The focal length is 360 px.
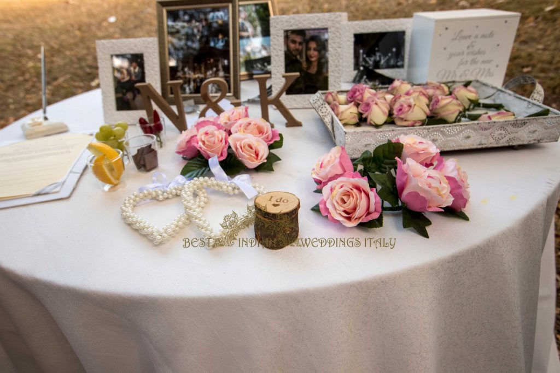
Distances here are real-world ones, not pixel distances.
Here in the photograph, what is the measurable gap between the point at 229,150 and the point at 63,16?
5.03 m

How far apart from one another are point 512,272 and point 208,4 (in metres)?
1.26

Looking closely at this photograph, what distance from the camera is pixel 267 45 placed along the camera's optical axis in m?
1.61

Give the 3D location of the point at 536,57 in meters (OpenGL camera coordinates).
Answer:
(2.29, 1.16, -3.26)

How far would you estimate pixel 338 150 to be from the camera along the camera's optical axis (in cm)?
76

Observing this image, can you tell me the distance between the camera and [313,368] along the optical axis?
2.12 ft

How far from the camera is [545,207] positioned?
784 mm

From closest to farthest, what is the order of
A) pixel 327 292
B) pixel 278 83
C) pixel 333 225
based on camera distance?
pixel 327 292, pixel 333 225, pixel 278 83

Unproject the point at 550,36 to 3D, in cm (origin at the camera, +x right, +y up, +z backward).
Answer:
(249, 138, -335)

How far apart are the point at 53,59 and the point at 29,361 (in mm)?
4390

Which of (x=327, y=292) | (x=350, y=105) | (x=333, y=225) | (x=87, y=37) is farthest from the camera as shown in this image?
(x=87, y=37)

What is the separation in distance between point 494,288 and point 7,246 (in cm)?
95

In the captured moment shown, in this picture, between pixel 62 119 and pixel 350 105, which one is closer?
pixel 350 105

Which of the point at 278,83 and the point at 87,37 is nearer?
the point at 278,83

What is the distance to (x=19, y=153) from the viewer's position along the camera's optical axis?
1.12m

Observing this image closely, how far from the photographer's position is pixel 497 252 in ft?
2.23

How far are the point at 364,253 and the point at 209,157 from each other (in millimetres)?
482

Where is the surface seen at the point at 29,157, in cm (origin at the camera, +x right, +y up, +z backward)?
(-75, 9, -109)

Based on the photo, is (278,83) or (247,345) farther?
(278,83)

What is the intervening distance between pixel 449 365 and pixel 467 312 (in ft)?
0.41

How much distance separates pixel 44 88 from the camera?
1397mm

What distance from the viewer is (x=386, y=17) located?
3.64 meters

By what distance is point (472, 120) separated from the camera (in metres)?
1.09
